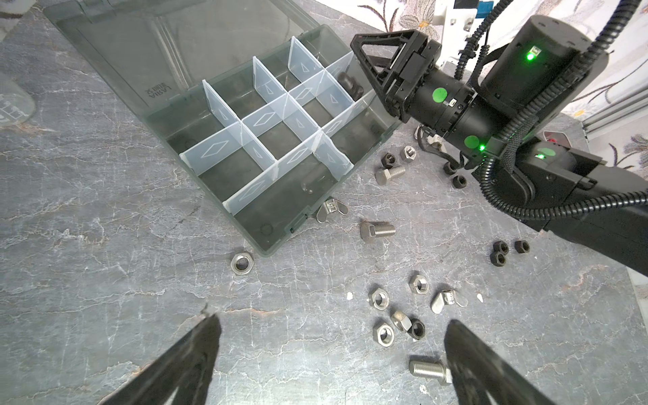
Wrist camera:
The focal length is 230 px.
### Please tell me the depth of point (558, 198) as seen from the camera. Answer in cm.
approx. 19.6 cm

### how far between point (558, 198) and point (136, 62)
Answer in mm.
approx. 497 mm

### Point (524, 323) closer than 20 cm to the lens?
no

